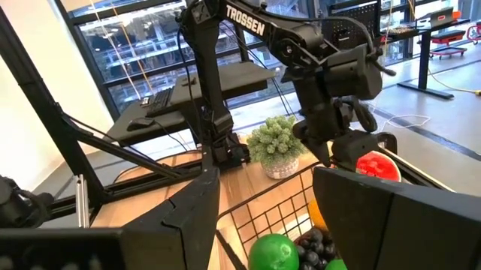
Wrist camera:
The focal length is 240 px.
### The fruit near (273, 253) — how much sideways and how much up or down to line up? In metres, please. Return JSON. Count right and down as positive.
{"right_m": 0.026, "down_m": 0.198}

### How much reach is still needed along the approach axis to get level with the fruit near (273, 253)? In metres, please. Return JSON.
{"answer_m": 0.143}

